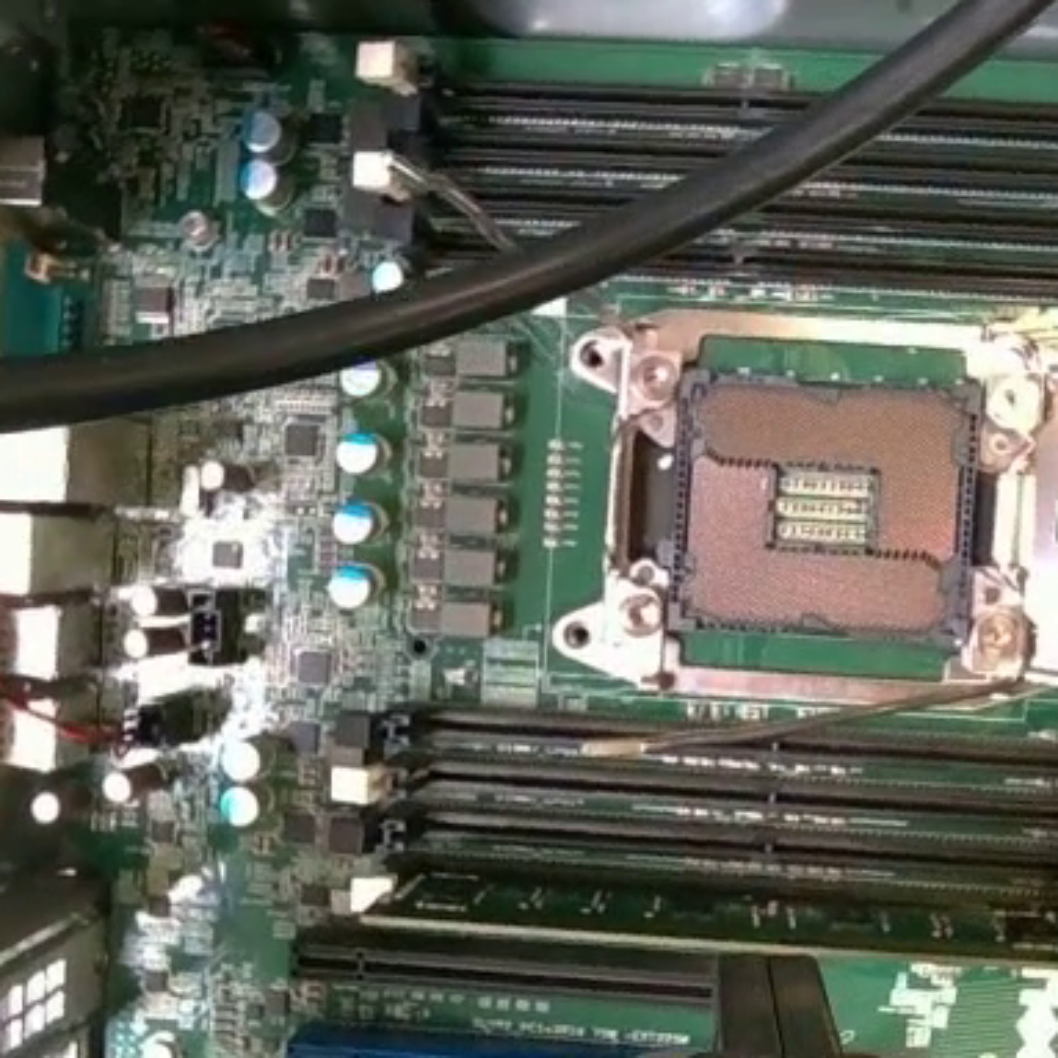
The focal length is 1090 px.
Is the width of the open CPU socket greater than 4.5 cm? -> yes
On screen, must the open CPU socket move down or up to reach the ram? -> down
